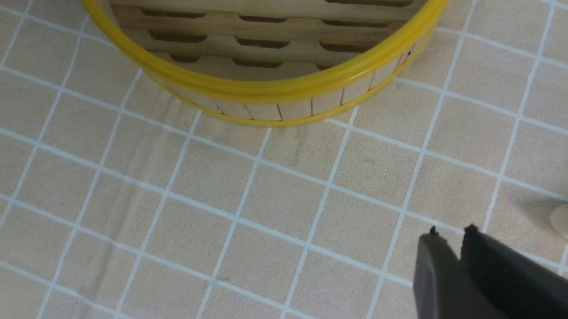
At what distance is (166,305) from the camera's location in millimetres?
253

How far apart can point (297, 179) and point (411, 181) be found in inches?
2.82

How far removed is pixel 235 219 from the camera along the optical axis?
0.257 m

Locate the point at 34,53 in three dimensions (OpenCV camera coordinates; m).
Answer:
(-0.181, -0.080, 0.283)

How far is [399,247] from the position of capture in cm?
24.7

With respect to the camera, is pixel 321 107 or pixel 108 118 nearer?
pixel 321 107

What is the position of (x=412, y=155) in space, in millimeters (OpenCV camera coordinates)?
(75, -7, 254)

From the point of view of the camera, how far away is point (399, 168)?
0.254m

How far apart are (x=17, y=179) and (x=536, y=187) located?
1.095ft

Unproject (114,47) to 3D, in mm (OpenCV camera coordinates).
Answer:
(-123, -83, 279)

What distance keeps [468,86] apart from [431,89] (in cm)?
2.3

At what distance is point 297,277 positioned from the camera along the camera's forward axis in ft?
0.818

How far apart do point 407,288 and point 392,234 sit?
0.108 ft

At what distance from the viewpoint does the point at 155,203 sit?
0.262 m

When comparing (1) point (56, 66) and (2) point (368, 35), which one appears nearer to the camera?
(2) point (368, 35)

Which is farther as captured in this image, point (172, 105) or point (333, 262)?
point (172, 105)

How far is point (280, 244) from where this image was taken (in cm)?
25.3

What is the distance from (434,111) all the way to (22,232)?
280 millimetres

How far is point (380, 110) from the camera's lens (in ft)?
0.851

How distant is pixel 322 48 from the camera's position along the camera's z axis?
0.785 feet

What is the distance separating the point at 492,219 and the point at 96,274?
250 mm
